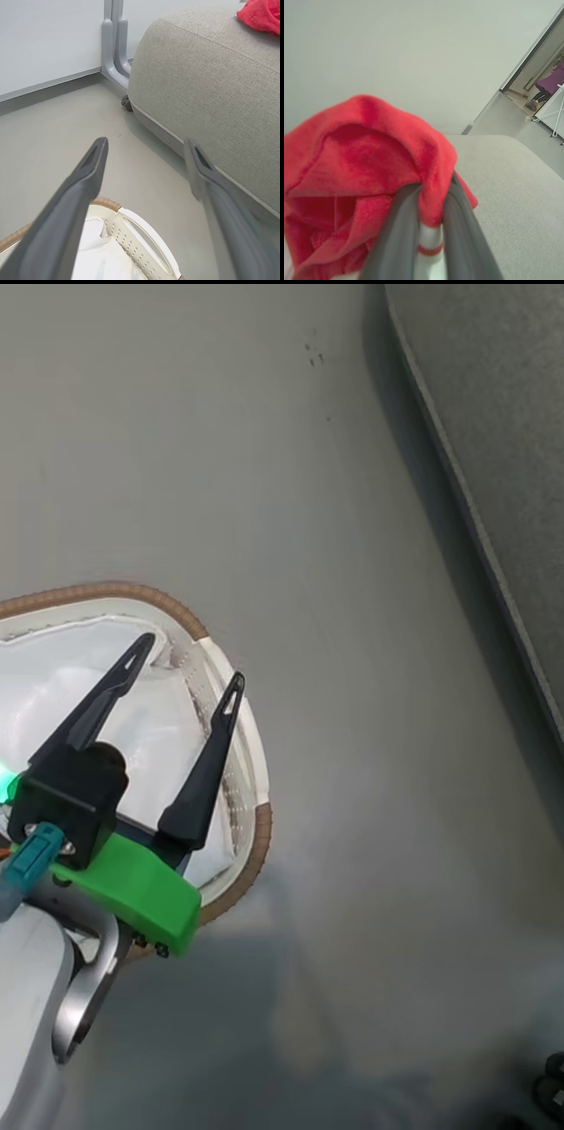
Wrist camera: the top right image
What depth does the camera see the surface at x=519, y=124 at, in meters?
Approximately 2.969 meters
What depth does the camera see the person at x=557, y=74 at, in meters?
Approximately 3.352 meters
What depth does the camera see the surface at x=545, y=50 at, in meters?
Approximately 3.835 meters
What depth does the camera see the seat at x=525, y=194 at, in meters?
Approximately 0.514 meters
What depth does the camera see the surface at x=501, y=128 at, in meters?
Approximately 2.495 meters
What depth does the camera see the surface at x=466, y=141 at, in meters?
Approximately 0.600 meters
